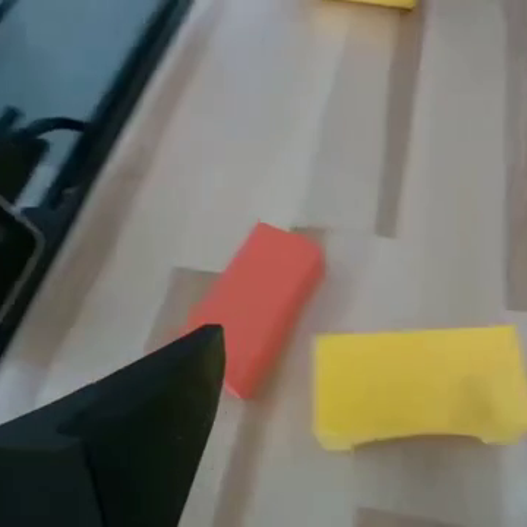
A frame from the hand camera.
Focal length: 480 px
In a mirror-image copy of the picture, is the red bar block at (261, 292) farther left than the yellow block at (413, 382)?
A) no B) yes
A)
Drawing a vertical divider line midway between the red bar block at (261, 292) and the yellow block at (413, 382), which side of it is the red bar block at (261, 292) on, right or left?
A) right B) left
B)
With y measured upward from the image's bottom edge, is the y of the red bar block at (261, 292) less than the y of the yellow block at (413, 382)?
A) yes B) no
B)
